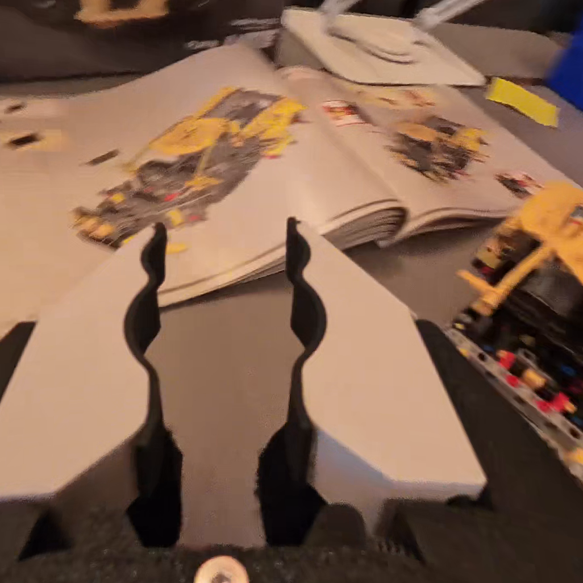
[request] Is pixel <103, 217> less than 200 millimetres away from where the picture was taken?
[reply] nope
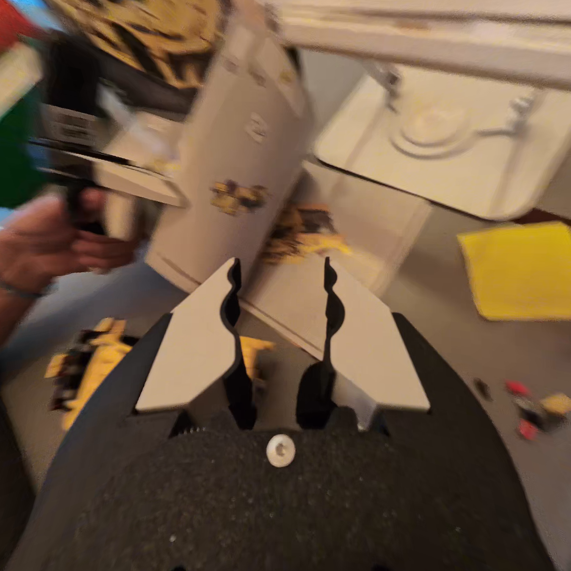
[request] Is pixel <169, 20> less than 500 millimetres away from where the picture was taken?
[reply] yep
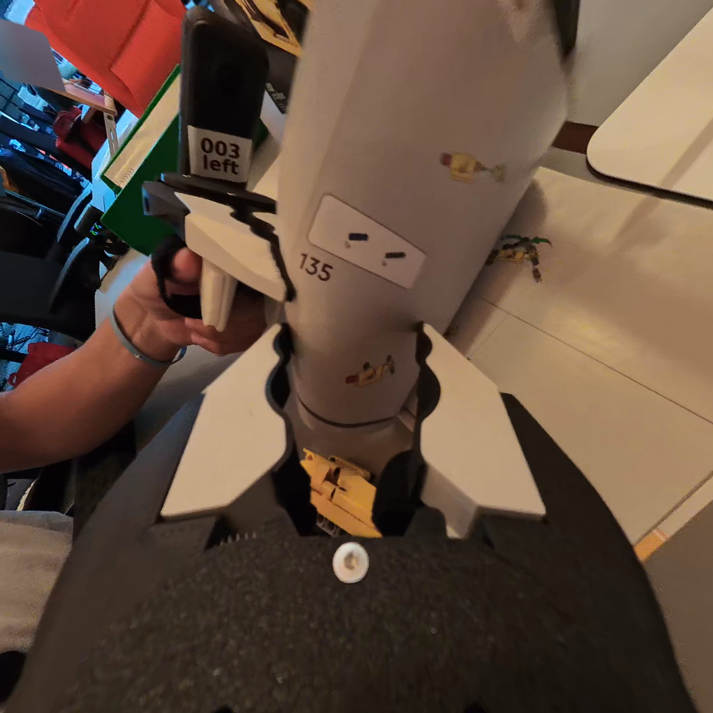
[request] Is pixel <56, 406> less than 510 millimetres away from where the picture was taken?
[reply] yep
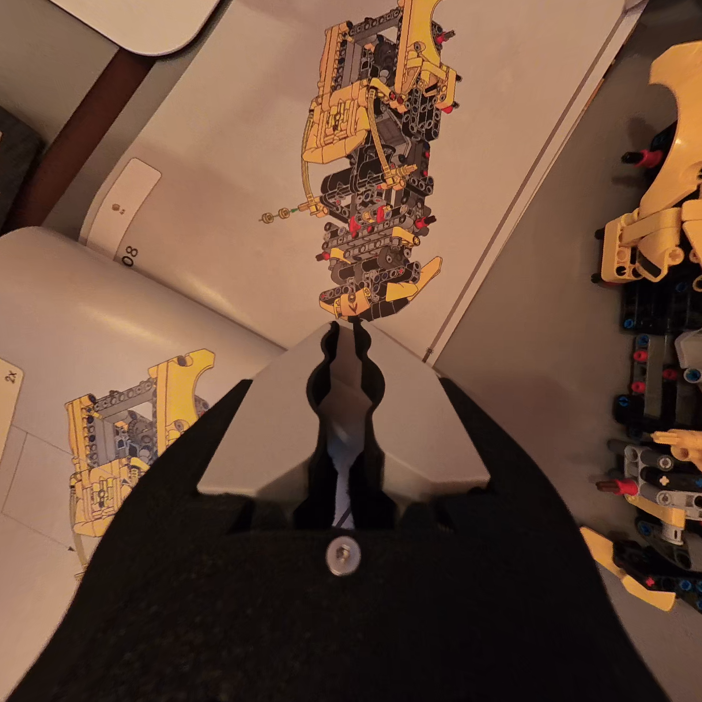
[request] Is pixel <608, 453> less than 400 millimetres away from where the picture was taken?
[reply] yep
